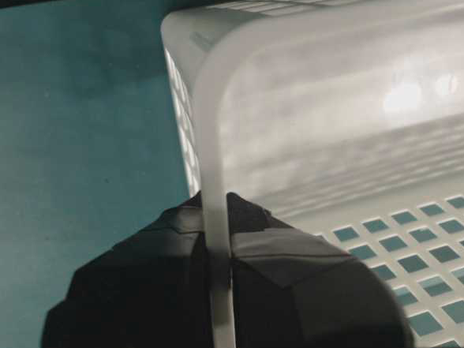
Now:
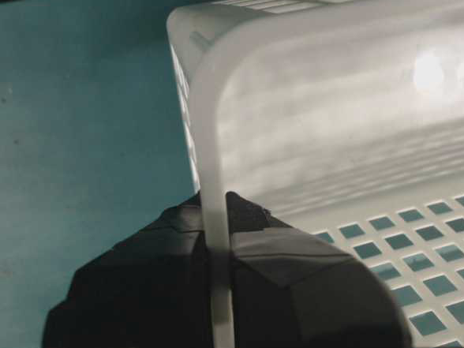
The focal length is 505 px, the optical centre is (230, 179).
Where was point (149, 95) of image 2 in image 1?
[146, 119]
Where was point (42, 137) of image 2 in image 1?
[27, 163]
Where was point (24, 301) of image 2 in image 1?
[6, 337]
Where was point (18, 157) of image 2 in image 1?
[0, 185]
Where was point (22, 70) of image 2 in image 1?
[6, 90]
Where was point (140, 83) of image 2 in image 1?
[137, 105]
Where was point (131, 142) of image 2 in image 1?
[125, 169]
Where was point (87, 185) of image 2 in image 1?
[77, 215]
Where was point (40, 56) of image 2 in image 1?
[26, 75]
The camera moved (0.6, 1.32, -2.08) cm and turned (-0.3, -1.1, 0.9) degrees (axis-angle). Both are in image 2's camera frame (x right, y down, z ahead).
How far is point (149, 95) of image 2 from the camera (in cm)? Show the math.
In image 1: (146, 119)
Lens distortion: small
With the camera's turn undone = (146, 119) rotated by (0.3, 1.1, -0.9) degrees = (155, 118)
Parallax in y = 118 - 95 = 23 px
Pixels from centre = 118 - 179 = -61 px
Depth = (focal length * move down - pixels from centre * move ahead) / parallax = (505 * 1.32 - (-61) * (-2.08)) / 23 = (666.6 - 126.88) / 23 = 539.72 / 23 = 23.5 cm
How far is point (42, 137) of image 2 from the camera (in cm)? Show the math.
In image 1: (27, 163)
Lens distortion: small
With the camera's turn undone = (27, 163) rotated by (0.3, 1.1, -0.9) degrees = (38, 164)
Parallax in y = 164 - 137 = 27 px
Pixels from centre = 164 - 179 = -15 px
Depth = (focal length * move down - pixels from centre * move ahead) / parallax = (505 * 1.32 - (-15) * (-2.08)) / 27 = (666.6 - 31.2) / 27 = 635.4 / 27 = 23.5 cm
